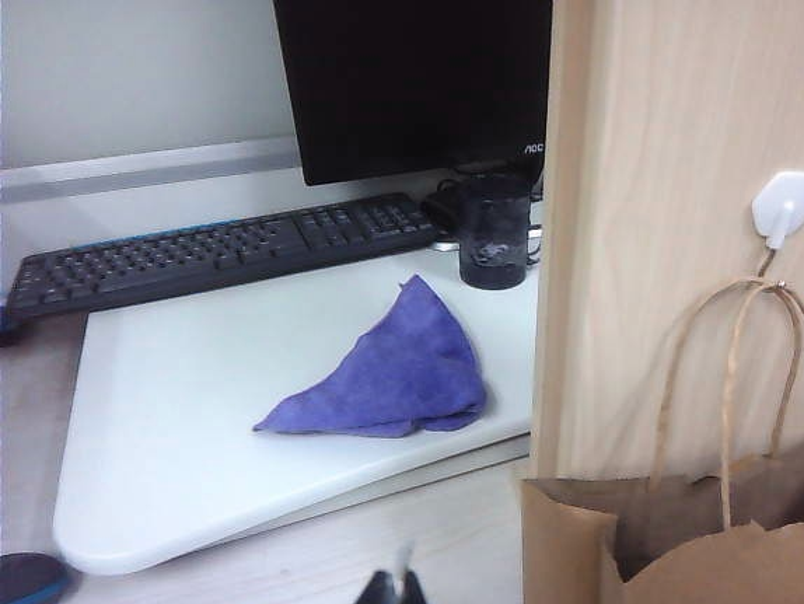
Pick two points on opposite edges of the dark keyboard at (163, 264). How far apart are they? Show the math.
Physical size ≈ 44.1 cm
Edges: (12, 290), (429, 221)
Size in pixels = sqrt((429 - 12)^2 + (290 - 221)^2) = 423 px
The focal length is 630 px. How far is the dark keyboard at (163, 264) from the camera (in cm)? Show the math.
Depth = focal length * physical size / size in pixels = 630 * 44.1 / 423 = 65.7 cm
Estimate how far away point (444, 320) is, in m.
0.553
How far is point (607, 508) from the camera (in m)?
0.337
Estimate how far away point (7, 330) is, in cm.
69.1
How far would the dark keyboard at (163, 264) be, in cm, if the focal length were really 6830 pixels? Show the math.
Depth = focal length * physical size / size in pixels = 6830 * 44.1 / 423 = 712.1 cm
